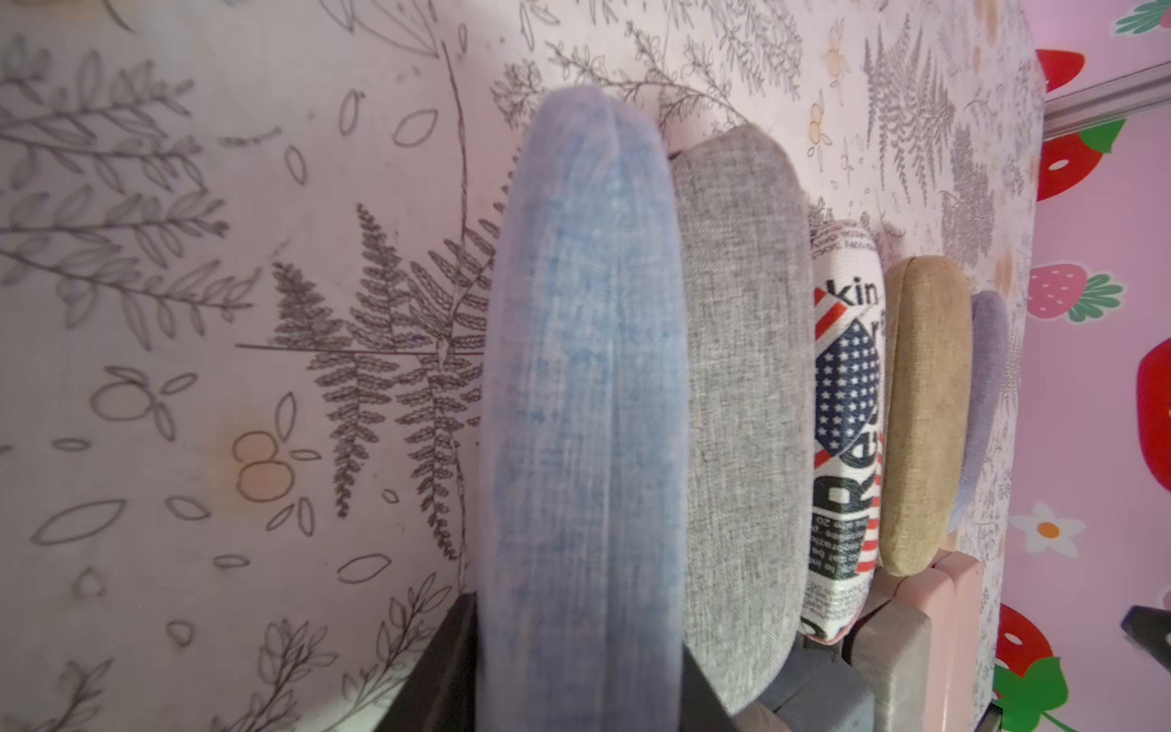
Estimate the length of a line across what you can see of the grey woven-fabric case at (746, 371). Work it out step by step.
Physical size ≈ 15.9 cm
Edge pixels: (740, 127), (756, 697)
Size in pixels = √((756 − 740)² + (697 − 127)²) = 570 px
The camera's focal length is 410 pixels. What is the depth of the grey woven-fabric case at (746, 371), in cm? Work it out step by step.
Distance from the camera = focal length × physical size / size in pixels = 410 × 15.9 / 570 = 11.4 cm
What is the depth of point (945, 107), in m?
0.28
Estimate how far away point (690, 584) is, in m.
0.11
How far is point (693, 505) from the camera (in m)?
0.11
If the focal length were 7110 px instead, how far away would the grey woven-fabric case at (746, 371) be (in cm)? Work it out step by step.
Distance from the camera = focal length × physical size / size in pixels = 7110 × 15.9 / 570 = 198.3 cm
